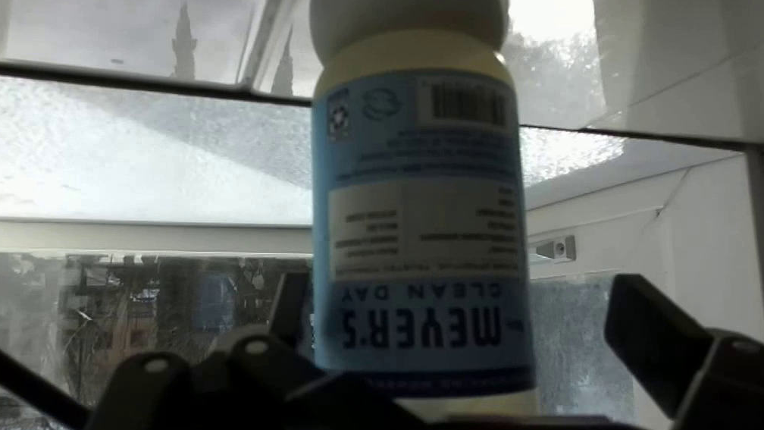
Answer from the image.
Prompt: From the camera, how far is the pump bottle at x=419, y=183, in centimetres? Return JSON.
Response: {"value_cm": 14.4}

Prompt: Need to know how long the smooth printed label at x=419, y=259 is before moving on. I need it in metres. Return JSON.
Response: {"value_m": 0.084}

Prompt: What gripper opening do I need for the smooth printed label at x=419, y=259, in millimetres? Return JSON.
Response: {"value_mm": 59}

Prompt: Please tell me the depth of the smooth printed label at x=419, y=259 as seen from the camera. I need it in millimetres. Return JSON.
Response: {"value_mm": 140}

